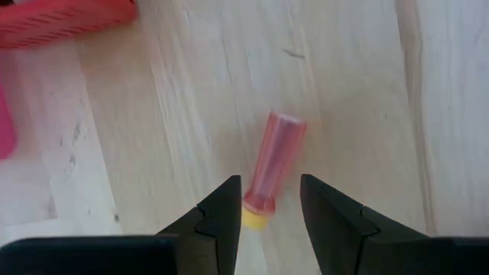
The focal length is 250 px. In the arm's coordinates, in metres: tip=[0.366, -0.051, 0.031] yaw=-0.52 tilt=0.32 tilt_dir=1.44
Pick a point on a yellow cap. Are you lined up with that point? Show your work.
Yellow cap: pixel (254, 220)
Spot straight below the gripper: (270, 173)
Error right in the picture ≈ -0.009 m
Error up in the picture ≈ -0.026 m
Picture right, in the arm's axes = (cos(yaw), sin(yaw)) = (cos(-0.52), sin(-0.52)) = (0.868, -0.497)
Picture up, in the arm's axes = (-sin(yaw), cos(yaw)) = (0.497, 0.868)
Move = error right × picture right + error up × picture up = -0.009 × (0.868, -0.497) + (-0.026) × (0.497, 0.868) = (-0.021, -0.018) m
Target = tip + move = (0.366, -0.051) + (-0.021, -0.018) = (0.345, -0.069) m
Length of the move = √((-0.021)² + (-0.018)²) = 0.028 m
Lined up (within 0.02 m)? 0.028 ≥ 0.02, so no
